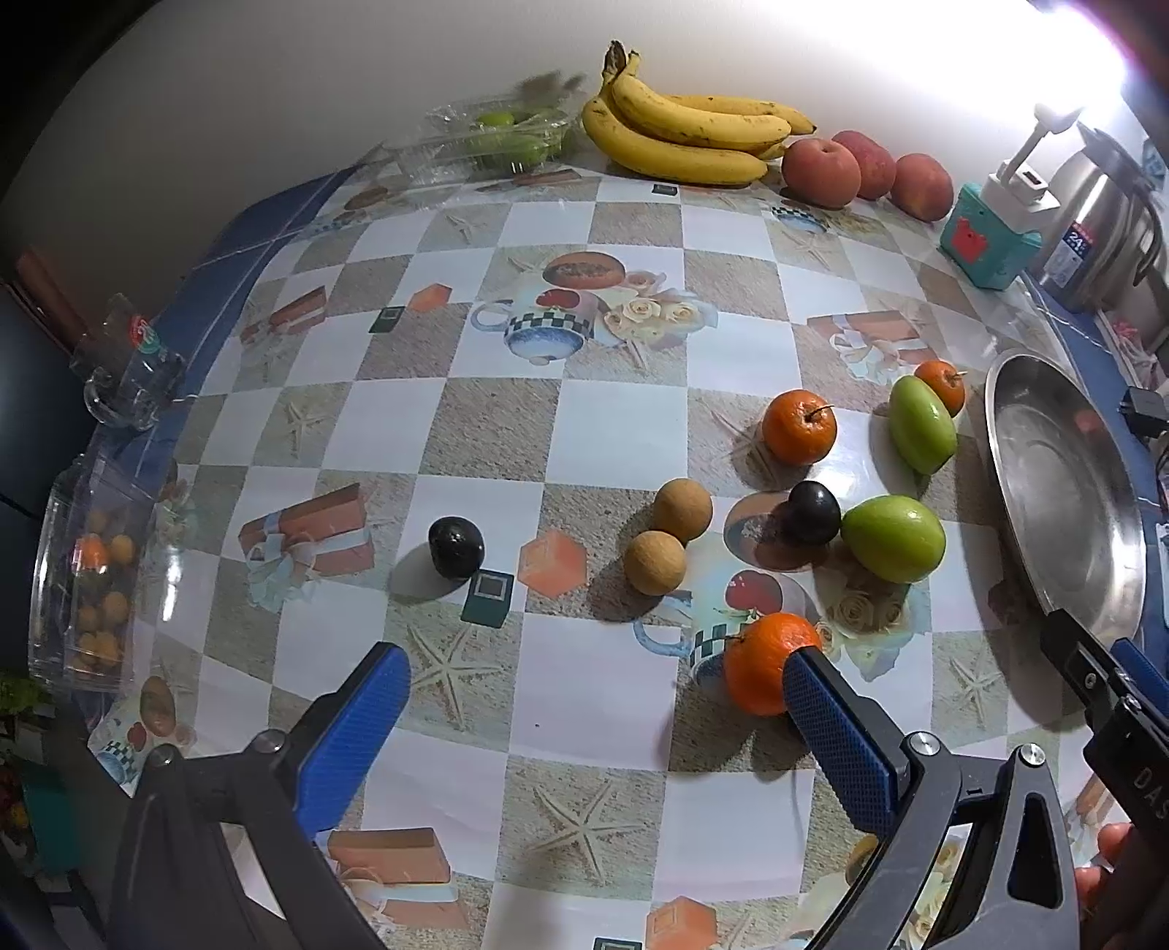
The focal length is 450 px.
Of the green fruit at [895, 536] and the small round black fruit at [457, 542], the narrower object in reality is the small round black fruit.
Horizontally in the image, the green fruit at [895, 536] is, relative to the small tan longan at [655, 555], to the right.
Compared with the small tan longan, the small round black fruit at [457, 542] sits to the left in the photo.
